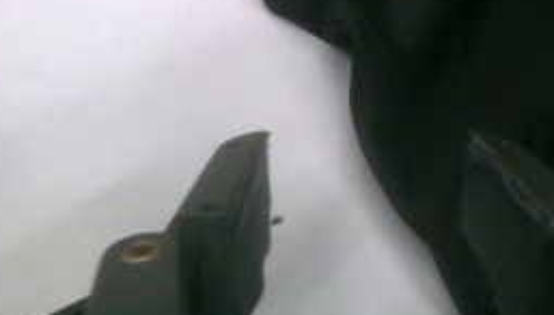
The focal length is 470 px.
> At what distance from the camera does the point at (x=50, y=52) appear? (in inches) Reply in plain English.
The estimated depth of the point at (x=50, y=52) from the camera is 6.7 in.
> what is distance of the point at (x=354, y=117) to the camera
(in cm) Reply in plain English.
Seen from the camera, the point at (x=354, y=117) lies at a depth of 15.8 cm.
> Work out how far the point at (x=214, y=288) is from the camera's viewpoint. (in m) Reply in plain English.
Relative to the camera, the point at (x=214, y=288) sits at a depth of 0.074 m.
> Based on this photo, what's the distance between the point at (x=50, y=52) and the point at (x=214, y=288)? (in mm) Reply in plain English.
The real-world distance between the point at (x=50, y=52) and the point at (x=214, y=288) is approximately 133 mm.
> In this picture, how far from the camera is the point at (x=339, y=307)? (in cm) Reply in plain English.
The point at (x=339, y=307) sits 13.1 cm from the camera.
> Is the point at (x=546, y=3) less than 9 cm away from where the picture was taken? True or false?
false
